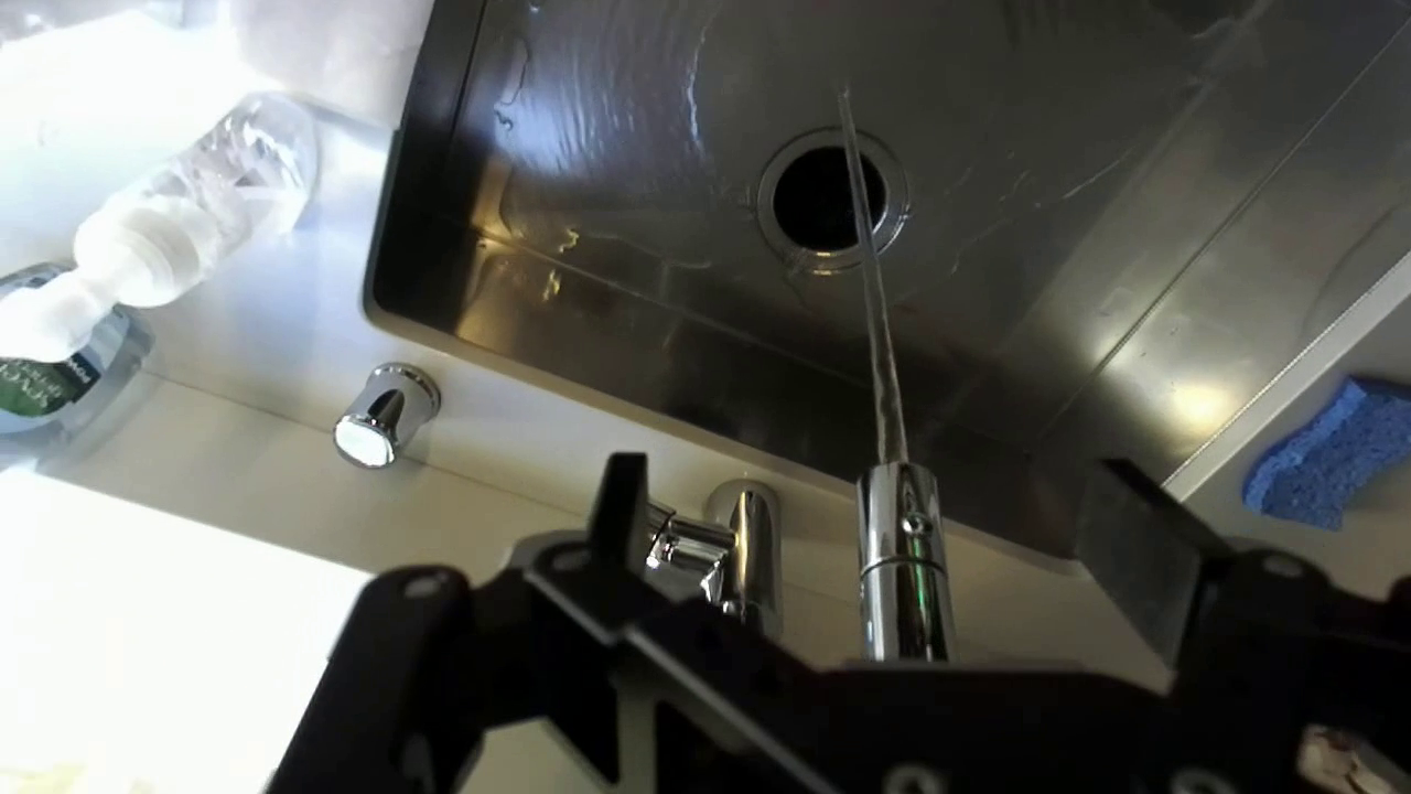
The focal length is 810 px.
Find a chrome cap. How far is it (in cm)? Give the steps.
Pixel: (385, 415)
Endpoints: (354, 464), (421, 369)
Apparent size = sqrt((421 - 354)**2 + (464 - 369)**2) = 116 px
Actual size ~ 7.3 cm
Distance from the camera = focal length * actual size / apparent size = 810 * 7.3 / 116 = 51.0 cm
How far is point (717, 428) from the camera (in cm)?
61.7
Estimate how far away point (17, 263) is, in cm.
48.4
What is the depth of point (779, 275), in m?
0.671
